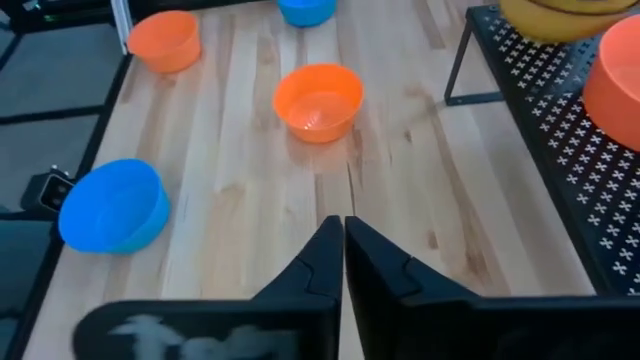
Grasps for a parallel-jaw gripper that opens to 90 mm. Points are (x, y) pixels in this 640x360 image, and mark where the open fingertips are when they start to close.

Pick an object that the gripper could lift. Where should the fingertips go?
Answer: [[127, 210], [165, 169]]

